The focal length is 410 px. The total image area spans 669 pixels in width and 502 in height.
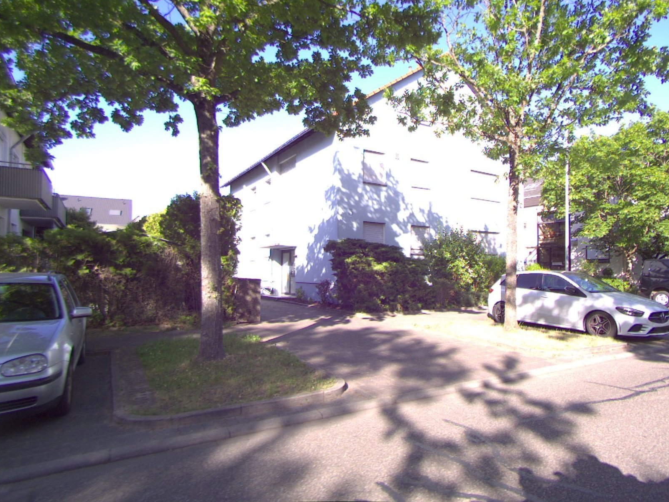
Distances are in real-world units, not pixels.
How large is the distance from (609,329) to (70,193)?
61334 mm

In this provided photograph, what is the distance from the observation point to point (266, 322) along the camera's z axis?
10.6 meters

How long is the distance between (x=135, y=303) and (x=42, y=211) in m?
12.6

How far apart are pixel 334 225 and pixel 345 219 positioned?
53 cm

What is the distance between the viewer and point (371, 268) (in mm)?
12608

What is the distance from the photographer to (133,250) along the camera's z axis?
9.53 metres

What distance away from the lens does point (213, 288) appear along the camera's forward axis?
20.9 ft

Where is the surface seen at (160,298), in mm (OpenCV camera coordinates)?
(-4100, 1071, 9853)

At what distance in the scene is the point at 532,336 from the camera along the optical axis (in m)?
8.68

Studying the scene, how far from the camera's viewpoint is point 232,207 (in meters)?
11.0

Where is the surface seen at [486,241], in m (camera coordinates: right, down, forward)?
(7.42, -0.46, 19.89)

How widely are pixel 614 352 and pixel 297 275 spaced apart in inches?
503

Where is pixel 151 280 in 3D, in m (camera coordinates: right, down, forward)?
(-4.32, 0.68, 9.89)

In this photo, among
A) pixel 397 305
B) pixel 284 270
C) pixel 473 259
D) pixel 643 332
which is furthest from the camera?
pixel 284 270

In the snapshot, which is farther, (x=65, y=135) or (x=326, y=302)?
(x=326, y=302)

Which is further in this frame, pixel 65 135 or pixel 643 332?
pixel 643 332

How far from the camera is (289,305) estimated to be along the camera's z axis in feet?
49.5

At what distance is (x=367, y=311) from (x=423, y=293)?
2450mm

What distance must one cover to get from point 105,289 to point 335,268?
6496 mm

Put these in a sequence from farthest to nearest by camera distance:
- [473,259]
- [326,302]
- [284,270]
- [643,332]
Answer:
[284,270] → [473,259] → [326,302] → [643,332]

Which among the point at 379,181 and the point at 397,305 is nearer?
the point at 397,305

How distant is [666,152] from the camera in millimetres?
19035

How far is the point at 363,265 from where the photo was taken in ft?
41.7
